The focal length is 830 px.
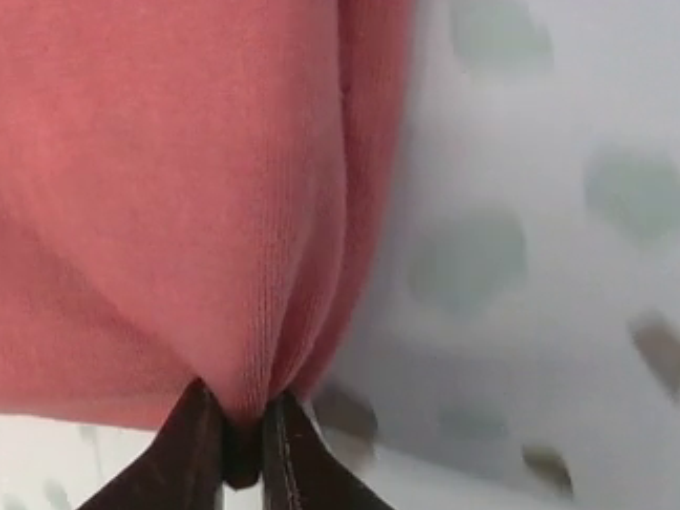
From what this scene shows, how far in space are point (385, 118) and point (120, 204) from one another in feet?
0.14

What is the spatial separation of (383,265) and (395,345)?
1.5cm

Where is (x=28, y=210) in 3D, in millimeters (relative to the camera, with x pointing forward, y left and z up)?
(139, 54, 8)

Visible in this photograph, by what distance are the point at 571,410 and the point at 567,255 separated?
27mm

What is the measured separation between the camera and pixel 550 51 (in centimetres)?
11.5

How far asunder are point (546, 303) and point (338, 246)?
3.3 centimetres

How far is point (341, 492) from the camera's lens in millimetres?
92

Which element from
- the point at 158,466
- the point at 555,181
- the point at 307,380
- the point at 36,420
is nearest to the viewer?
the point at 158,466

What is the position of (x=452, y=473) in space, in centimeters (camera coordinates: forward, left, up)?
(14.7, -2.0, -3.9)

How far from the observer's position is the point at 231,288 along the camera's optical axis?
0.411 ft

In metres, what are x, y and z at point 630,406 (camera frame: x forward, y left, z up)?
(0.132, -0.045, -0.024)

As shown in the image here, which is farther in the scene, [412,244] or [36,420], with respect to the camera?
[36,420]

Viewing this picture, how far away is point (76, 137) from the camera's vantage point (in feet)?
0.43

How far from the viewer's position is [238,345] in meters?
0.13

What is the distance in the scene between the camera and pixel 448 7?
11.6cm

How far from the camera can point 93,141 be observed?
12.9 cm

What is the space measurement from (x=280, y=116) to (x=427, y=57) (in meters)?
0.02

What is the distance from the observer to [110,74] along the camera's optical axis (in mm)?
125

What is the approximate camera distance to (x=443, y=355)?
0.14 metres

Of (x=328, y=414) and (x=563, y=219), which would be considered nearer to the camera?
(x=563, y=219)

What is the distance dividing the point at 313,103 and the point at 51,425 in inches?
3.98

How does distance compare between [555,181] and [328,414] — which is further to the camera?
[328,414]

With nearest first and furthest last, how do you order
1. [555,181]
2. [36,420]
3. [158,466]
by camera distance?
[158,466] → [555,181] → [36,420]
